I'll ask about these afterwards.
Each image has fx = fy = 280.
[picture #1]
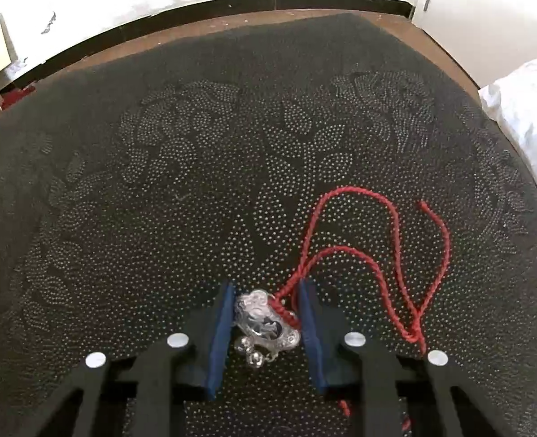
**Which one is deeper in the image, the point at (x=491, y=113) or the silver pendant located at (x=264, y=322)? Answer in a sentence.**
Checking the silver pendant located at (x=264, y=322) against the point at (x=491, y=113), the farther from the camera turns out to be the point at (x=491, y=113).

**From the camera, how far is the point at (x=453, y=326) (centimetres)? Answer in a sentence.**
The estimated depth of the point at (x=453, y=326) from the camera is 11.4 centimetres.

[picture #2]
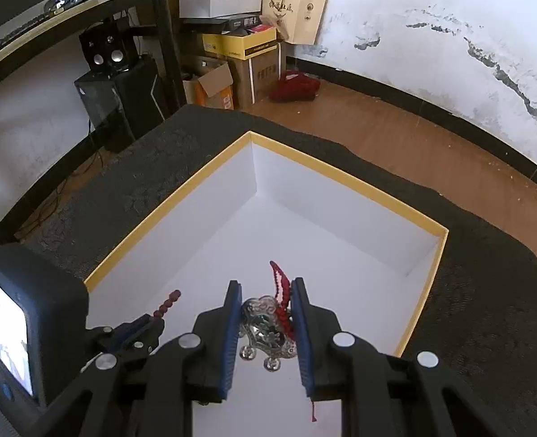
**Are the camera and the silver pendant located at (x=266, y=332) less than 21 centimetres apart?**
Yes

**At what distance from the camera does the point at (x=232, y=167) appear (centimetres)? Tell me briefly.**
The depth at the point at (x=232, y=167) is 31.4 centimetres.

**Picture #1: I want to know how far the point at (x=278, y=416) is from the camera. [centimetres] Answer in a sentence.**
From the lens, the point at (x=278, y=416) is about 10.2 centimetres away.

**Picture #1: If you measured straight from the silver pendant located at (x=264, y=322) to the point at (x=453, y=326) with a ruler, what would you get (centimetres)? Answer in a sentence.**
distance from the silver pendant located at (x=264, y=322) to the point at (x=453, y=326) is roughly 10.2 centimetres

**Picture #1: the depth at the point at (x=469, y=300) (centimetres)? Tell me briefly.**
The depth at the point at (x=469, y=300) is 11.9 centimetres.

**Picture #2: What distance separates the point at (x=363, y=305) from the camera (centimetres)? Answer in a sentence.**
From where the picture was taken, the point at (x=363, y=305) is about 29.1 centimetres away.

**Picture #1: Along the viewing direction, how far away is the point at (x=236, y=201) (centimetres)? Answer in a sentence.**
From the lens, the point at (x=236, y=201) is about 14.8 centimetres away.

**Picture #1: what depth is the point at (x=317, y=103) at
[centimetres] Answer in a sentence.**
Relative to the camera, the point at (x=317, y=103) sits at a depth of 18.1 centimetres.

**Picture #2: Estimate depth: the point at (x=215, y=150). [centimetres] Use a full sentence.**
The distance from the camera to the point at (x=215, y=150) comes out to 45.5 centimetres.

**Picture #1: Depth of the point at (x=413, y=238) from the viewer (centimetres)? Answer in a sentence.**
The range from the camera to the point at (x=413, y=238) is 13.6 centimetres.

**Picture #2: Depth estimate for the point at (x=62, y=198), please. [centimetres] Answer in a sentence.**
From the lens, the point at (x=62, y=198) is about 101.2 centimetres away.

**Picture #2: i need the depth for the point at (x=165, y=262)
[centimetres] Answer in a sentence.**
Looking through the camera, the point at (x=165, y=262) is about 29.2 centimetres away.

